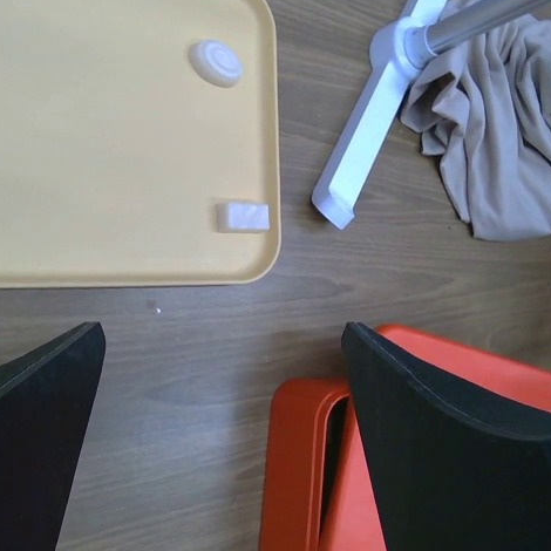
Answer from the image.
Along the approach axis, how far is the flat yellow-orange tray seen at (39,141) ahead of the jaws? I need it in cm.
Around 15.0 centimetres forward.
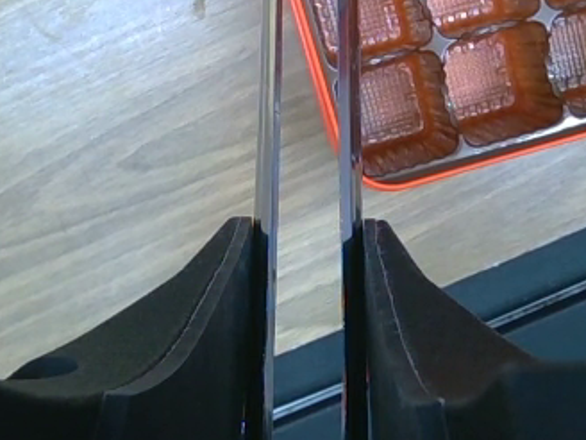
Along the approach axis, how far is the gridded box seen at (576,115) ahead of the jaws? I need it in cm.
Around 10.4 centimetres forward.
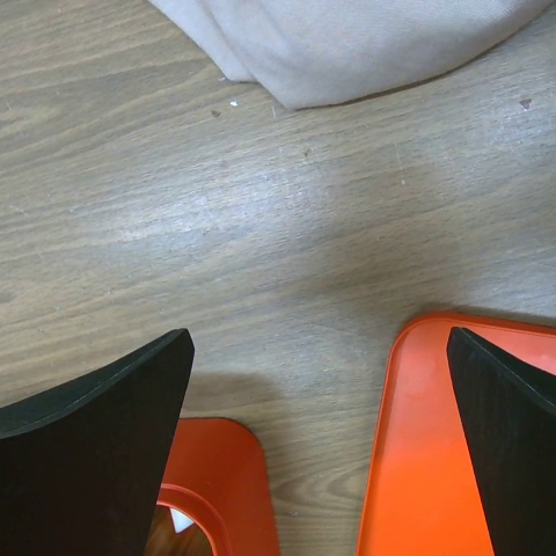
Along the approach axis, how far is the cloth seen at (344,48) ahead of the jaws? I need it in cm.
Around 8.3 centimetres forward.
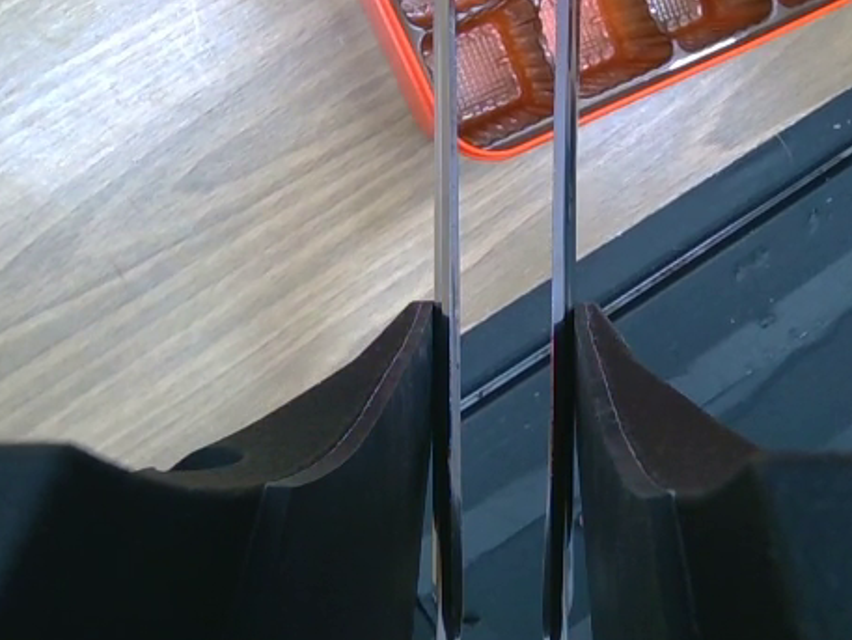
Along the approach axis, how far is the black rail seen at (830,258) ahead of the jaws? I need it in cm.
Around 13.8 centimetres forward.
